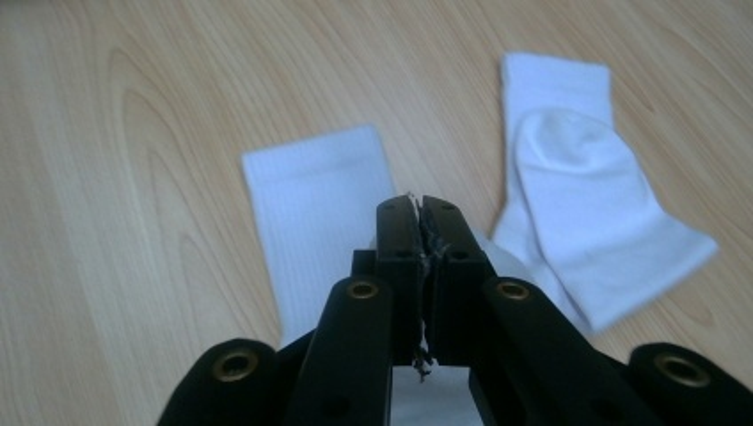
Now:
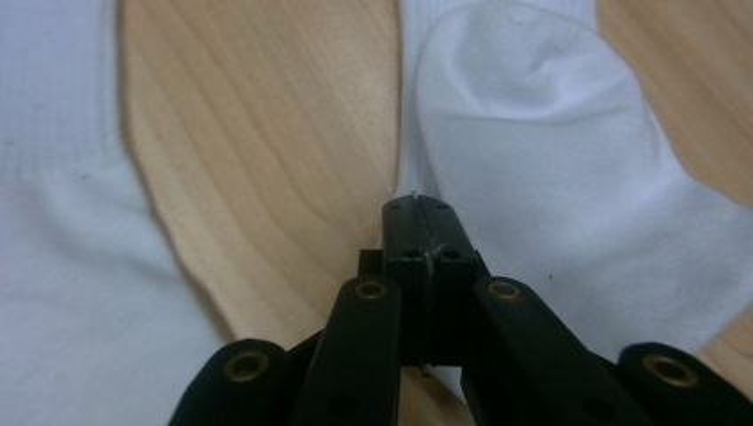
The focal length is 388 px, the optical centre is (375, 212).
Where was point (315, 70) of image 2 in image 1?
[456, 134]
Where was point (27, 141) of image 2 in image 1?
[312, 157]
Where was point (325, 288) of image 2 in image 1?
hidden
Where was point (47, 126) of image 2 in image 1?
[322, 151]
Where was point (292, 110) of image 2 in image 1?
[444, 155]
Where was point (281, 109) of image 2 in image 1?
[438, 154]
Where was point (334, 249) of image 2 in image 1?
hidden
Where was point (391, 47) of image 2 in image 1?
[497, 126]
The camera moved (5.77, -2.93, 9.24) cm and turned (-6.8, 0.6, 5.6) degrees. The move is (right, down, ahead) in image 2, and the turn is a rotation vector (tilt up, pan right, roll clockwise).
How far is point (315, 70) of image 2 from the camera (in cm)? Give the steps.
Match in image 1: (456, 134)
Lens distortion: small
Corrected for the turn = (456, 134) rotated by (6.8, -0.6, -5.6) degrees = (444, 77)
Parallax in x = 444 - 315 = 129 px
Pixels from centre = 444 - 375 = 69 px
Depth = (focal length * move right - pixels from centre * move ahead) / parallax = (388 * 5.77 - 69 * 9.24) / 129 = (2238.76 - 637.56) / 129 = 1601.2 / 129 = 12.4 cm
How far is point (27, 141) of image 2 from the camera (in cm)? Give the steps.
Match in image 1: (312, 157)
Lens distortion: small
Corrected for the turn = (312, 157) rotated by (6.8, -0.6, -5.6) degrees = (299, 116)
Parallax in x = 299 - 27 = 272 px
Pixels from centre = 299 - 375 = -76 px
Depth = (focal length * move right - pixels from centre * move ahead) / parallax = (388 * 5.77 - (-76) * 9.24) / 272 = (2238.76 - (-702.24)) / 272 = 2941 / 272 = 10.8 cm
